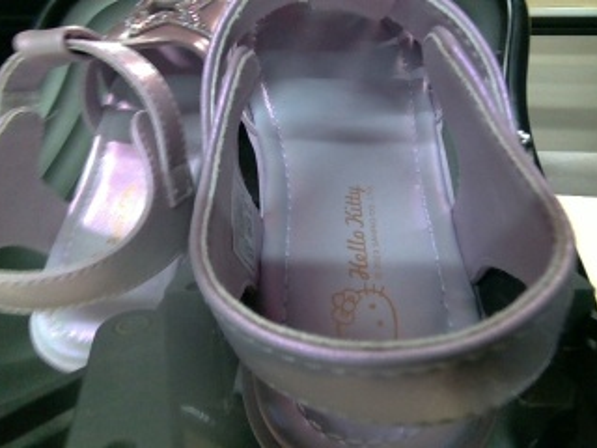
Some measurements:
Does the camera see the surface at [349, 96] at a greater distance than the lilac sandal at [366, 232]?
yes
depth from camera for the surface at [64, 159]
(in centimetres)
19.8 centimetres
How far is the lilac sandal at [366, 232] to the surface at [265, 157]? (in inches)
1.5 inches
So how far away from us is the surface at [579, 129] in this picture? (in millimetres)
1074 millimetres
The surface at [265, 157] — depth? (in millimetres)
116 millimetres
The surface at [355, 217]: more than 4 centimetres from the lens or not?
yes
